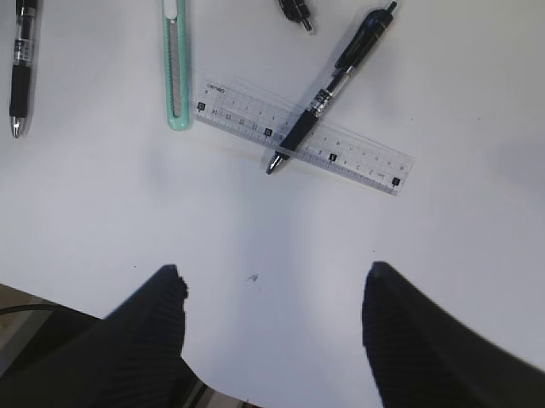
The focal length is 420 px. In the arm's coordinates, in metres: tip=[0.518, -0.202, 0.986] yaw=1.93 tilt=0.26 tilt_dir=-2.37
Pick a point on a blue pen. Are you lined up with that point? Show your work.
Blue pen: pixel (329, 89)
Where the gripper would land: (292, 174)
Error right in the image ≈ 0.025 m
Error up in the image ≈ 0.061 m
Image right, in the arm's axes = (cos(yaw), sin(yaw)) = (cos(1.93), sin(1.93)) = (-0.352, 0.936)
Image up, in the arm's axes = (-sin(yaw), cos(yaw)) = (-0.936, -0.352)
Move = error right × image right + error up × image up = 0.025 × (-0.352, 0.936) + 0.061 × (-0.936, -0.352) = (-0.066, 0.002) m
Goal = tip + move = (0.518, -0.202) + (-0.066, 0.002) = (0.452, -0.200) m
Length of the move = √((-0.066)² + 0.002²) = 0.066 m
Lined up (within 0.02 m)? 0.066 ≥ 0.02, so no
